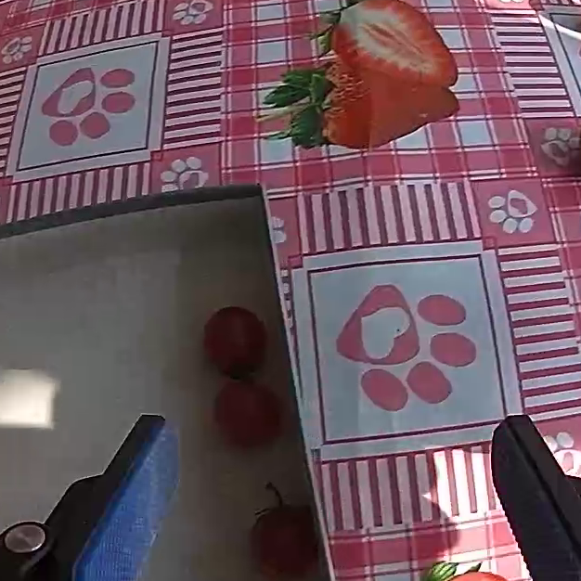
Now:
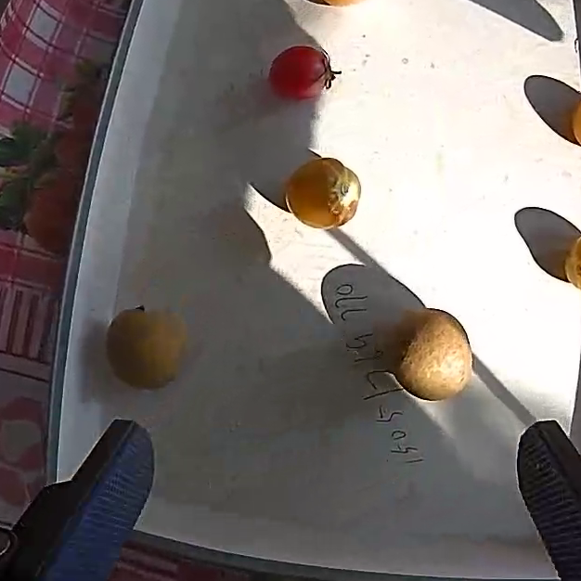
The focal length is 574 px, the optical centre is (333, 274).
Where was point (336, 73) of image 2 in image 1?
out of view
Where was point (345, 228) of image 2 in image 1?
out of view
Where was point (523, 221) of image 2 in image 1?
out of view
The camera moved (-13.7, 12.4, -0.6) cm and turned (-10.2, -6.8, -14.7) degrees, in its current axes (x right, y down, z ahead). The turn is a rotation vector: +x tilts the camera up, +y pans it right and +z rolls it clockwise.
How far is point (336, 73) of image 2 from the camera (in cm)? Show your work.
Same point in image 1: out of view, so can't triangulate
Depth ≈ 20.6 cm
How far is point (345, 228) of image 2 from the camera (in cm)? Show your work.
Same point in image 1: out of view, so can't triangulate
Depth ≈ 19.6 cm
